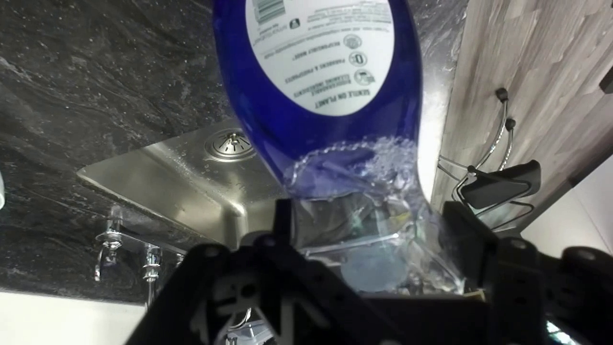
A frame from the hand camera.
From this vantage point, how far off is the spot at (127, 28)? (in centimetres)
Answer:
26.9cm
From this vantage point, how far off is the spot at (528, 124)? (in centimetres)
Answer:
248.2cm
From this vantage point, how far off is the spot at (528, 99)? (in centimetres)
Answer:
217.8cm
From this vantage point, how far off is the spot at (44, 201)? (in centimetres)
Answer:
47.1cm
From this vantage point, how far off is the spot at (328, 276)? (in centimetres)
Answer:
9.5cm
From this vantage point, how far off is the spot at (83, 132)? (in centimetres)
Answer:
36.3cm
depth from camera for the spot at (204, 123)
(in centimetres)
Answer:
38.6cm
